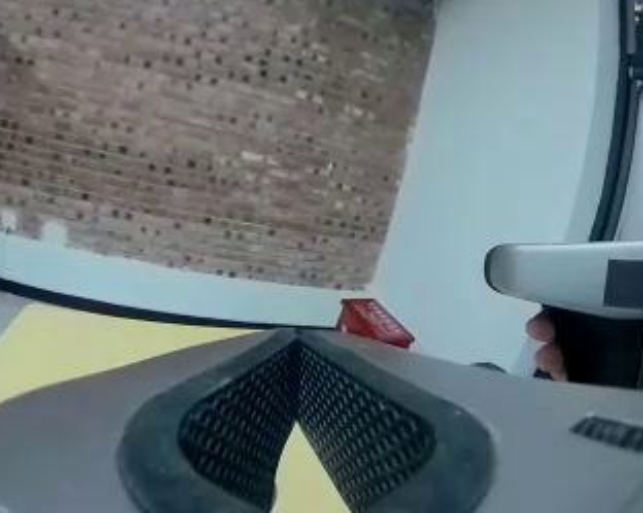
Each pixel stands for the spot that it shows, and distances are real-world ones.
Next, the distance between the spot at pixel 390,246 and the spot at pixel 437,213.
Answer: Around 1.5 feet, point to point.
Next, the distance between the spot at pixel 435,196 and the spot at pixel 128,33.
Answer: Around 6.2 feet, point to point.
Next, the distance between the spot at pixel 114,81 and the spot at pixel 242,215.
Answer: Around 3.3 feet, point to point.
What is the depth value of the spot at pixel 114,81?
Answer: 3.9 feet.
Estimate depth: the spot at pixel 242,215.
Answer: Roughly 5.6 feet from the viewpoint.
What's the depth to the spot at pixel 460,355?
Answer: It's about 4.9 feet away.
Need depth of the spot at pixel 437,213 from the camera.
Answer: Its depth is about 5.5 feet.
